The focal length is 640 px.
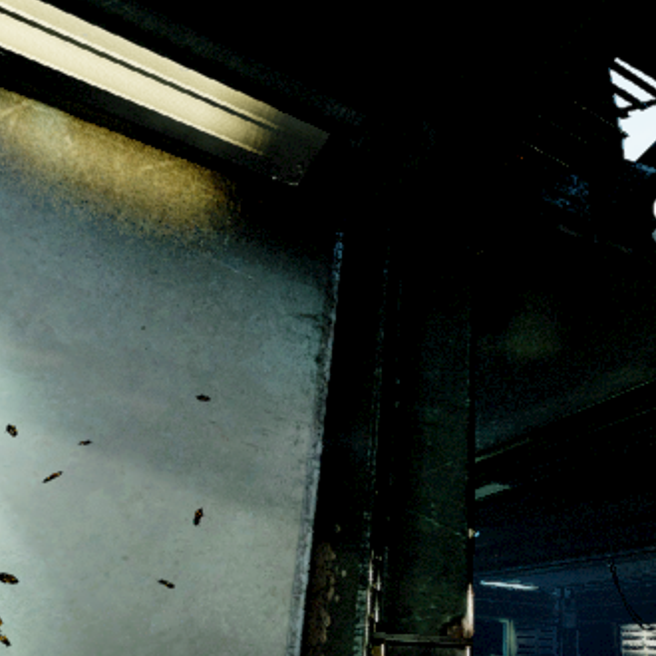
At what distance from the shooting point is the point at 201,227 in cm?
177

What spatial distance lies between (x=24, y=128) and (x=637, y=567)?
12.3 metres

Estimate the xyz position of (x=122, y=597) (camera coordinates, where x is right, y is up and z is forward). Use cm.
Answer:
(-41, -56, 134)

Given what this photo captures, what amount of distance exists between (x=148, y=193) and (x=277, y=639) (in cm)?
113

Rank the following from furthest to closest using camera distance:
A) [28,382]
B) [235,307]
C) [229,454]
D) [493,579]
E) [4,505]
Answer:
[493,579], [235,307], [229,454], [28,382], [4,505]

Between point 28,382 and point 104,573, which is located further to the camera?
point 28,382

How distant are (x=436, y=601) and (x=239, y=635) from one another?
0.52 metres

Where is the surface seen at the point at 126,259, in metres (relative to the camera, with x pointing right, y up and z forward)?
(-0.46, 0.15, 1.65)

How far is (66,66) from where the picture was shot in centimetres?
164

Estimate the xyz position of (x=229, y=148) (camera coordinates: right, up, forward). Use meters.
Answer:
(-0.24, 0.47, 1.84)

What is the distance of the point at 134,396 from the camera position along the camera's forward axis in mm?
1520

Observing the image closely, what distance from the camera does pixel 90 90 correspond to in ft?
5.70

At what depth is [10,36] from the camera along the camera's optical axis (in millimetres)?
1603

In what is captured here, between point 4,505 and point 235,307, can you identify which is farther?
point 235,307

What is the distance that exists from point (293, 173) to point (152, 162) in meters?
0.37

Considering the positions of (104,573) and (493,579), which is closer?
(104,573)

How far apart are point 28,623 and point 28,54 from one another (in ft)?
4.02

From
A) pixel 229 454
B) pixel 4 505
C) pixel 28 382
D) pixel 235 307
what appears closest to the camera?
pixel 4 505

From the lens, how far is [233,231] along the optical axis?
5.92 feet

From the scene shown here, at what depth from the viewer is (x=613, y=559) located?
9.67 metres

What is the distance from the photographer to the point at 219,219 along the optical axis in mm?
1802

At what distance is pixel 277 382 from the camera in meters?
1.67

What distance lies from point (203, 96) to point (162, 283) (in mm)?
459
